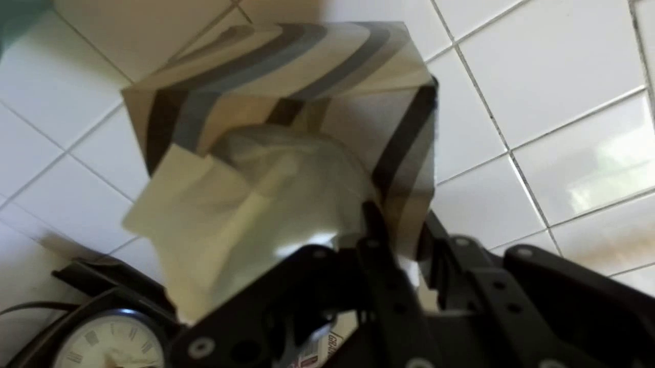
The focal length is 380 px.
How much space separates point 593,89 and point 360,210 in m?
0.239

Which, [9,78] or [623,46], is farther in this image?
[9,78]

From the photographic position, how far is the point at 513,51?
0.271 meters

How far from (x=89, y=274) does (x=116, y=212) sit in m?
0.089

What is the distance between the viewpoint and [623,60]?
0.270m

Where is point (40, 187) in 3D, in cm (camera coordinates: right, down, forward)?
(-29.7, 0.3, 38.7)

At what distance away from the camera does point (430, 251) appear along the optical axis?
5.41 inches

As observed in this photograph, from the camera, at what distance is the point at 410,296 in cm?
9.3

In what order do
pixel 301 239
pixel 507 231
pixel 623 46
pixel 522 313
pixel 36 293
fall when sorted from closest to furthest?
1. pixel 522 313
2. pixel 301 239
3. pixel 623 46
4. pixel 507 231
5. pixel 36 293

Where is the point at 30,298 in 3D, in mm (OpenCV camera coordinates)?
(-328, 124, 412)

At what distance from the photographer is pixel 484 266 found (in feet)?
0.368

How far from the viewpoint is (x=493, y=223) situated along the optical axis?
0.378 m

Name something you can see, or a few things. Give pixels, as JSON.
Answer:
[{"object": "box", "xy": [286, 67]}]

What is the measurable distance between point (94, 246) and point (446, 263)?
450 millimetres

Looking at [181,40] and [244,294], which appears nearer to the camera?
[244,294]

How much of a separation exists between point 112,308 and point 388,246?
1.383 ft

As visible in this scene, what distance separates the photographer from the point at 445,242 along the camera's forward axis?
5.04 inches

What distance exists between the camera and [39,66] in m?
0.301
